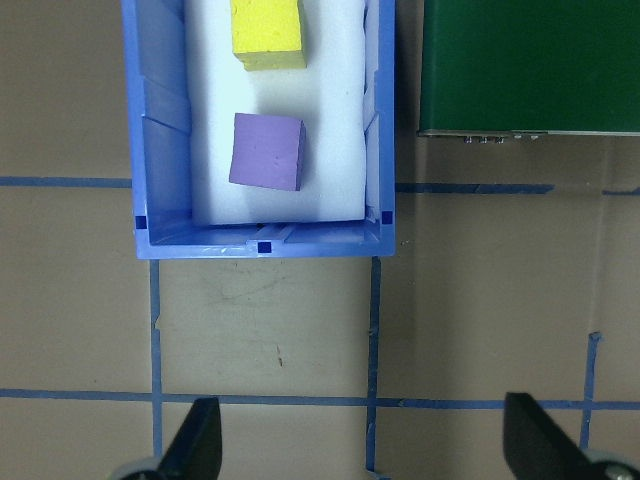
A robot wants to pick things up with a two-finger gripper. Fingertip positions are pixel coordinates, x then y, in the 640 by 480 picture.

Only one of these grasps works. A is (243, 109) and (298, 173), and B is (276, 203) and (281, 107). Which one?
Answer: B

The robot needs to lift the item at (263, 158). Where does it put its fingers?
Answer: [[227, 150], [312, 158]]

